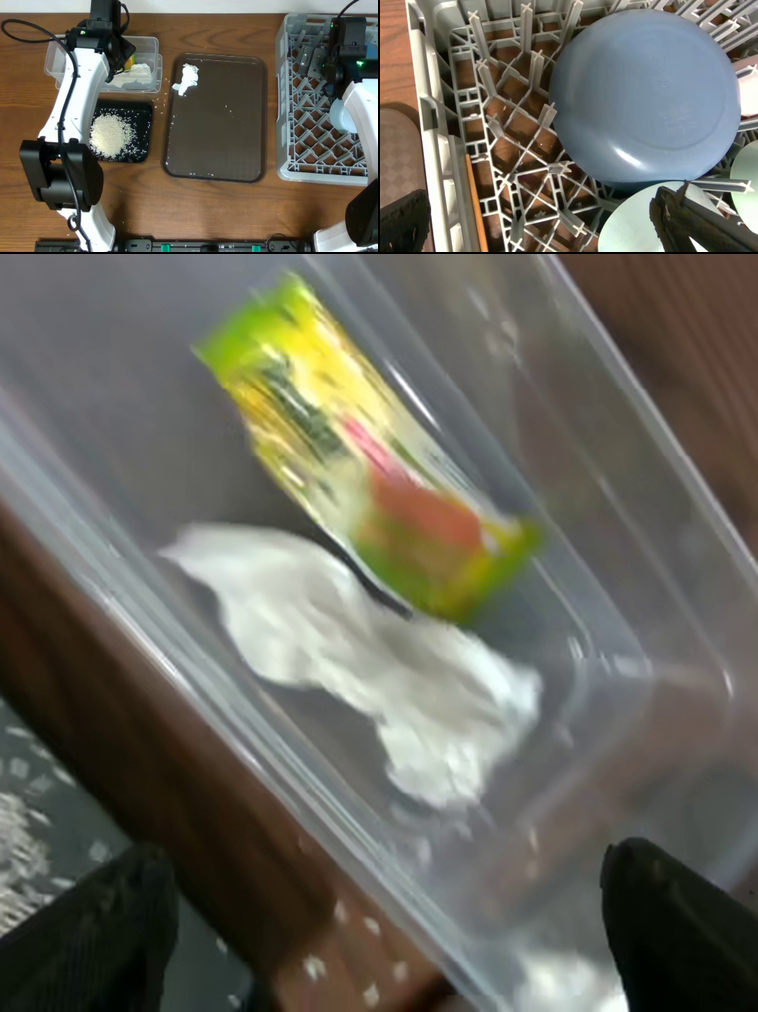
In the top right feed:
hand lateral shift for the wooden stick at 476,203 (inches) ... left 3
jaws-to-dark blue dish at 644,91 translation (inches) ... right 4 / up 1 / forward 5
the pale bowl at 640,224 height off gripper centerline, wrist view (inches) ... down 3
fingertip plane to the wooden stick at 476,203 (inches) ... 5
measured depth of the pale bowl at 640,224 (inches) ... 7
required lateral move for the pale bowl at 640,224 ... right
